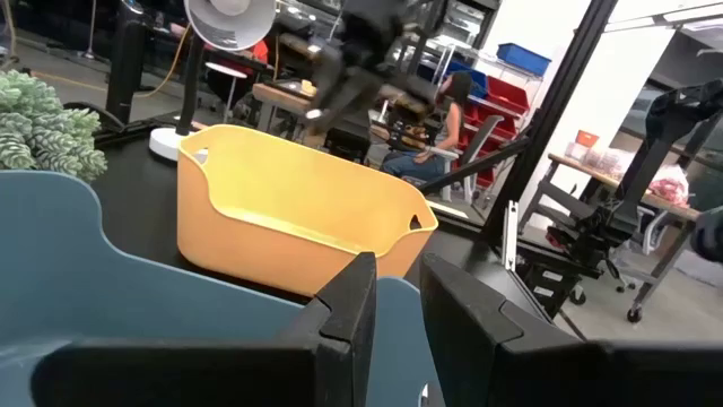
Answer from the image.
1. Which is closest to the camera between the surface at [407, 227] and the surface at [506, 335]? Reply in plain English.
The closer one is the surface at [506, 335].
2. Find the distance between the surface at [35, 337] and the camera. Reply in plain English.
Looks like 254 millimetres.
3. How far from the camera would you say the surface at [306, 36] is? Reply in plain English.
385 millimetres, roughly.
